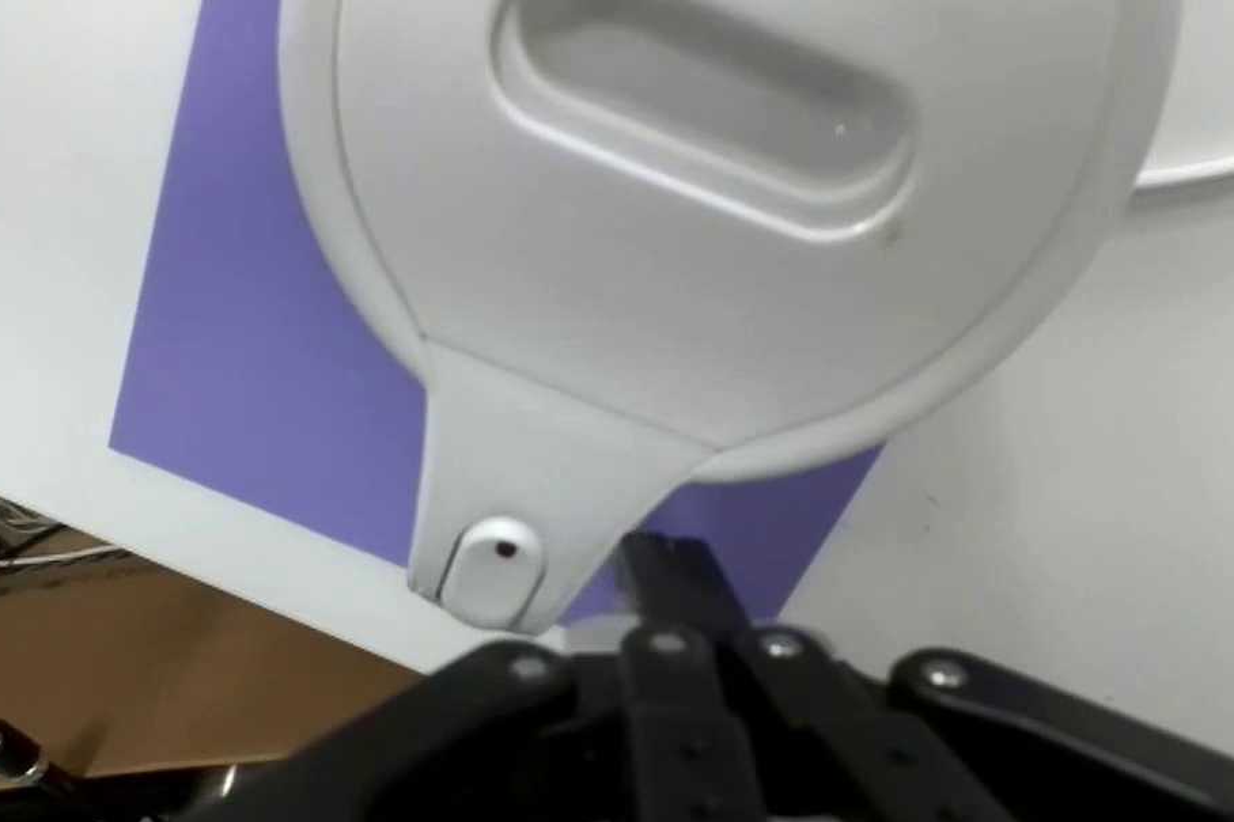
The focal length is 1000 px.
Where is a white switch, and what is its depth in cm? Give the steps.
Position in the image: (492, 575)
Edges: (454, 552), (533, 592)
Apparent size = √((533 - 454)² + (592 - 552)²) = 89 px
Physical size ≈ 1.7 cm
Depth = focal length · physical size / apparent size = 1000 · 1.7 / 89 = 19.1 cm
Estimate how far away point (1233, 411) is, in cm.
31.9
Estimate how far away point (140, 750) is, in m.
0.787
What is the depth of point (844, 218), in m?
0.141
